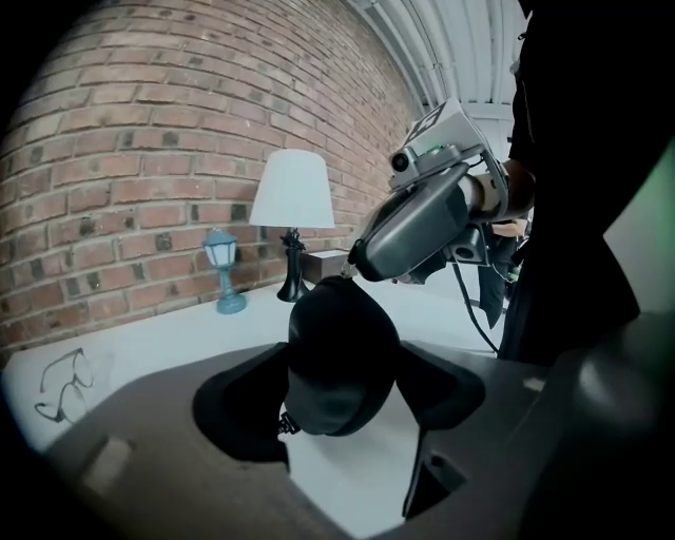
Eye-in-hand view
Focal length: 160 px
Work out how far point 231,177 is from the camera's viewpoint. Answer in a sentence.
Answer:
Point 231,177 appears at a camera distance of 33.0 cm.
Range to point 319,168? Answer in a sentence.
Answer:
Along the camera's viewing axis, point 319,168 is 32.1 cm out.
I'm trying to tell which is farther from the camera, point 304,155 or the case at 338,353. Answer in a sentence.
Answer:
Looking at point 304,155 and the case at 338,353, the one further back is point 304,155.
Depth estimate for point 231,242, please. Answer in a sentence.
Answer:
Seen from the camera, point 231,242 lies at a depth of 29.5 cm.
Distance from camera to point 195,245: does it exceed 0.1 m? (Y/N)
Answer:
Y
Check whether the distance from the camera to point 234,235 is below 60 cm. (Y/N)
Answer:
Y
